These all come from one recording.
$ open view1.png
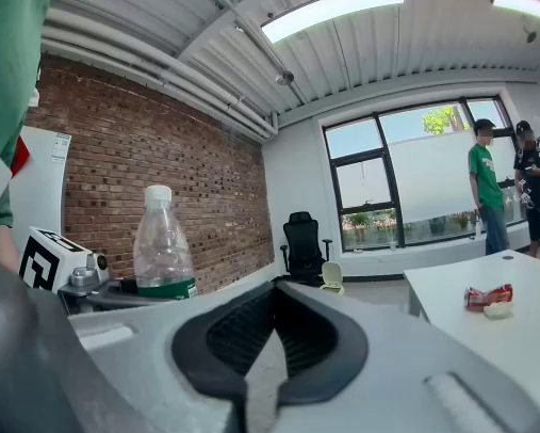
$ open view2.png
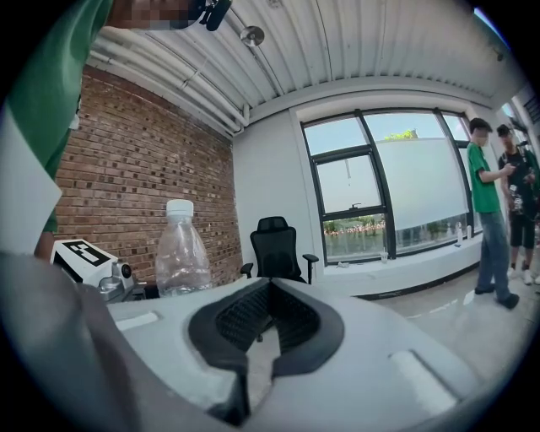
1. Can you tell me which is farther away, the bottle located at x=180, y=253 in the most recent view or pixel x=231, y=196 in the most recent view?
Pixel x=231, y=196 in the most recent view
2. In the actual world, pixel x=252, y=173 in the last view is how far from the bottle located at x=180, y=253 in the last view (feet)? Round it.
6 ft
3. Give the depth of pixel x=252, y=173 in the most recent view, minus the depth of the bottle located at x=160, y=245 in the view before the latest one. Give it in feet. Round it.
5 ft
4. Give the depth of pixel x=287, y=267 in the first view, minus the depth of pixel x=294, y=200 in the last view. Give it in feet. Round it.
2 ft
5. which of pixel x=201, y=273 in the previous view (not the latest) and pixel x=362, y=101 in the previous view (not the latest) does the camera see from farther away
Pixel x=362, y=101 in the previous view (not the latest)
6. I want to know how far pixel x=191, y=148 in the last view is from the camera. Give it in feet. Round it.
4 ft
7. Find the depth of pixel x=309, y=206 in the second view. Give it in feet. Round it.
5 ft
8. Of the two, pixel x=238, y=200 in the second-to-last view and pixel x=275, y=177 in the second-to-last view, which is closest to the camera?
Pixel x=238, y=200 in the second-to-last view
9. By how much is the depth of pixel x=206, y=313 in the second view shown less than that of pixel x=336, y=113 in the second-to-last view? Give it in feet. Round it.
7 ft
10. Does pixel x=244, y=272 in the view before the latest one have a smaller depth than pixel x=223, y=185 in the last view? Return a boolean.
False
